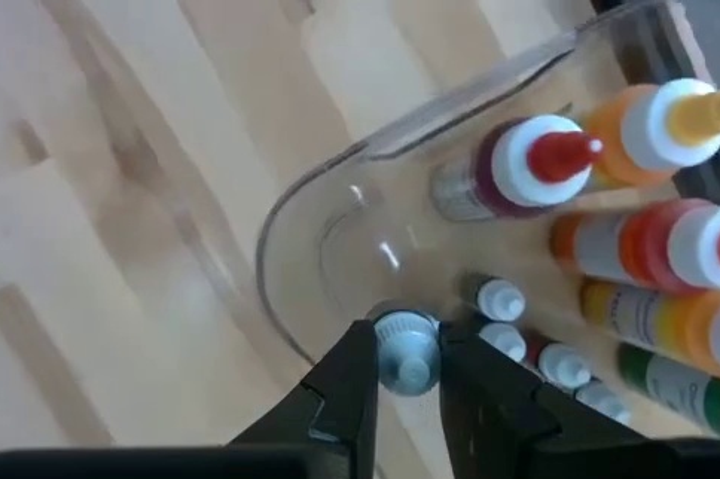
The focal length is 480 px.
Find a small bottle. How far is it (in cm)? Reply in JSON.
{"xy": [680, 244], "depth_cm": 16.4}
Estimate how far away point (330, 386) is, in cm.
7.3
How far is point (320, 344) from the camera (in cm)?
24.7
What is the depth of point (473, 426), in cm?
8.2
